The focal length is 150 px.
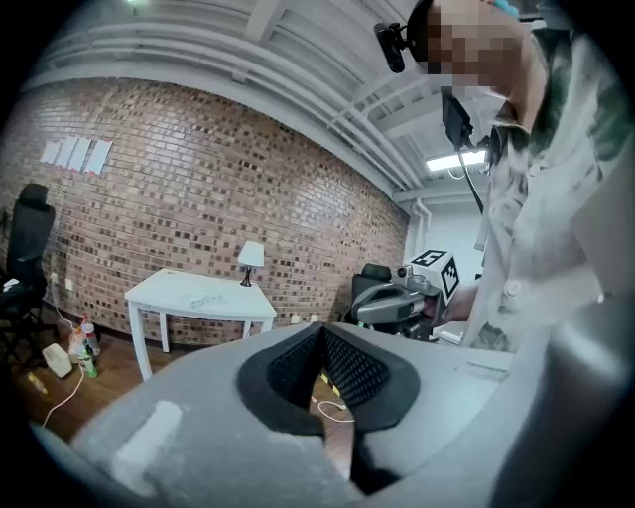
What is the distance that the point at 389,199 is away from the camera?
2346 mm

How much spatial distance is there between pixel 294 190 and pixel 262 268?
809 mm

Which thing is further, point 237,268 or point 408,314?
point 237,268

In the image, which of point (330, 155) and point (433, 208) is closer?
point (330, 155)

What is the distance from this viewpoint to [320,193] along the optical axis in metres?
1.564

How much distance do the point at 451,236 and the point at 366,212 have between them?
5.281 ft

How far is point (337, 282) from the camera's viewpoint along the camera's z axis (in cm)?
183.1

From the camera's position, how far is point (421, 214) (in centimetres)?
238.2

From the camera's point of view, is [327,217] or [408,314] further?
[327,217]

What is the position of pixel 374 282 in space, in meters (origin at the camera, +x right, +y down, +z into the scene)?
(0.632, 0.362, 1.624)

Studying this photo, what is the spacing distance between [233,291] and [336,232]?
1.247 m

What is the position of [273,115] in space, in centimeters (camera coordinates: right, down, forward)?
(-45.6, -134.8, 114.4)

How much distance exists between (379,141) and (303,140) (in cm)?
85.0

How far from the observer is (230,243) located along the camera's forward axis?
1.123m

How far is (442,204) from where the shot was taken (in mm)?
2223

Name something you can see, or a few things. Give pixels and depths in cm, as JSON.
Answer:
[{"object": "lamp", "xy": [250, 257], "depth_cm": 105.8}]

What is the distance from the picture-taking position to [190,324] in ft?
3.128

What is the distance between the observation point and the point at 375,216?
2.149 m
